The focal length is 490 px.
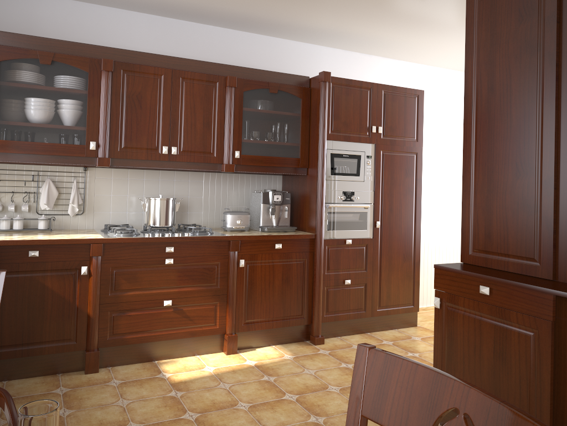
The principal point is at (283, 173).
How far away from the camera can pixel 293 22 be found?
383cm

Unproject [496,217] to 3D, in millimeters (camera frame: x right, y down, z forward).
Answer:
(1011, 208, 2324)

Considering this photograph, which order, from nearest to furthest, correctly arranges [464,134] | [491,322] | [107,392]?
[491,322] < [464,134] < [107,392]

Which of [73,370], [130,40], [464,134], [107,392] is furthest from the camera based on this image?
[130,40]

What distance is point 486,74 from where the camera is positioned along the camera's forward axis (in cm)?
241

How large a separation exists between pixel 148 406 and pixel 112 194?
1.60 m

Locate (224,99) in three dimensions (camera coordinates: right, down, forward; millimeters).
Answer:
(-424, -533, 3521)

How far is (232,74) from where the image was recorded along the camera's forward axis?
357 cm

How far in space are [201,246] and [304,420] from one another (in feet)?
4.32

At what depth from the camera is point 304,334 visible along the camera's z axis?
3689mm

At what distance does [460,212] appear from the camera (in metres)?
5.20

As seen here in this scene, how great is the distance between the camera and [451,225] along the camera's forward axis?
5132 millimetres

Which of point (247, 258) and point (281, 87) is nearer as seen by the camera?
point (247, 258)

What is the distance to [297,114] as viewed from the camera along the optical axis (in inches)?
149

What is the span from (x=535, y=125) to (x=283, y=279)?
206 centimetres

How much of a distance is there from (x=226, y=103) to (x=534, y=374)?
8.12 feet

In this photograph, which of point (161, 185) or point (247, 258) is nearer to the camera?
point (247, 258)

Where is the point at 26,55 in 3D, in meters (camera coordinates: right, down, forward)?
(-1.55, -0.71, 2.95)

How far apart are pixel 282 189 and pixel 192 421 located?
7.13ft

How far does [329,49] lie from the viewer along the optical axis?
4.48 m

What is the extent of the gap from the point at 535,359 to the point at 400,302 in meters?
2.16

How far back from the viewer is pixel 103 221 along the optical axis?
3.58 metres
